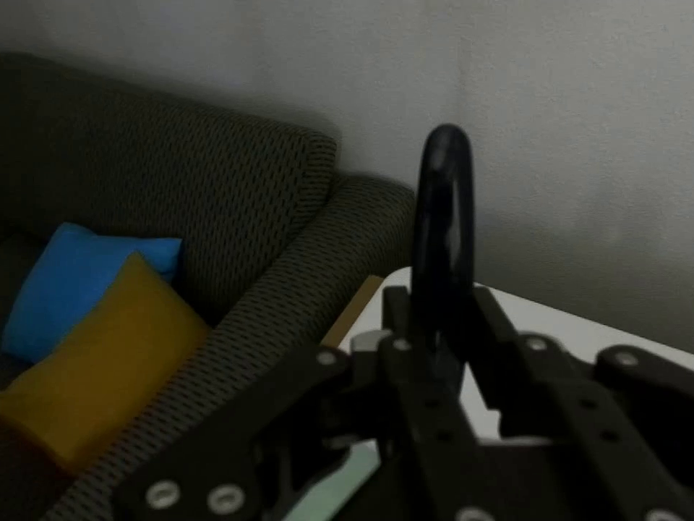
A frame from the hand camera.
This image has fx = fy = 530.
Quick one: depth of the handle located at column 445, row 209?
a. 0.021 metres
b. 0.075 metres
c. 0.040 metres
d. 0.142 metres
d. 0.142 metres
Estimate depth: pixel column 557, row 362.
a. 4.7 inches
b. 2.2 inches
a. 4.7 inches
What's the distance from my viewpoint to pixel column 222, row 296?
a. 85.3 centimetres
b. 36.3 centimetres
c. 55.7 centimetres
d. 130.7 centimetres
a. 85.3 centimetres
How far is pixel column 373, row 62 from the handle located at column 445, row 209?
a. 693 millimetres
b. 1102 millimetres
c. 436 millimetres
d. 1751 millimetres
a. 693 millimetres
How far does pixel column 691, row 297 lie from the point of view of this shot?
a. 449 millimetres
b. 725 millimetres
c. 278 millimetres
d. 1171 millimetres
b. 725 millimetres
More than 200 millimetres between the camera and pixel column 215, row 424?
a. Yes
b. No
b. No
